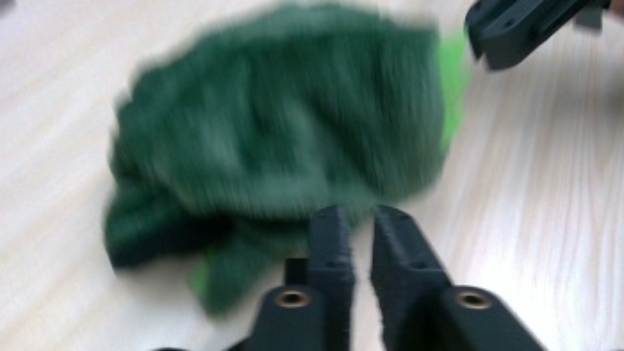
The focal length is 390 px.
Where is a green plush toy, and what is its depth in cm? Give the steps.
Pixel: (296, 120)
Edges: (105, 241), (437, 36)
Size in pixels = √((437 − 105)² + (241 − 36)²) = 390 px
Actual size ≈ 16.1 cm
Distance = focal length × actual size / size in pixels = 390 × 16.1 / 390 = 16.1 cm
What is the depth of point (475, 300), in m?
0.074
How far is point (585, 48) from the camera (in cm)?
30.2
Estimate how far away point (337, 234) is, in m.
0.094
